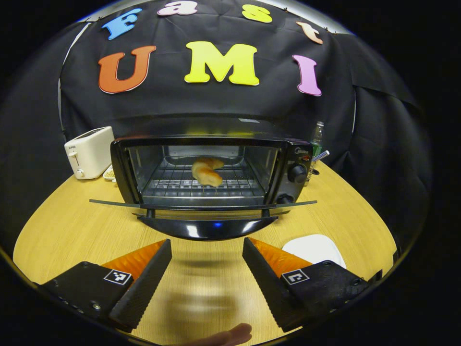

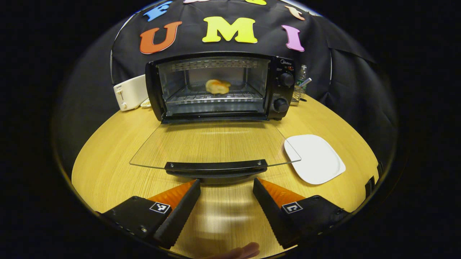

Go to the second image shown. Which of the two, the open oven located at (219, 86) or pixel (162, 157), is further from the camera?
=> The open oven located at (219, 86) sits farther back.
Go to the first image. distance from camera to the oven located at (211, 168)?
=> I'd say 31.7 cm.
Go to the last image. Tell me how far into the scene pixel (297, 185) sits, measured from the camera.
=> Its depth is about 14.9 cm.
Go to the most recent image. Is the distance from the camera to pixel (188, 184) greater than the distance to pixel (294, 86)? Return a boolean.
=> false
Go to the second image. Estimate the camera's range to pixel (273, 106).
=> Somewhere near 26.7 cm.
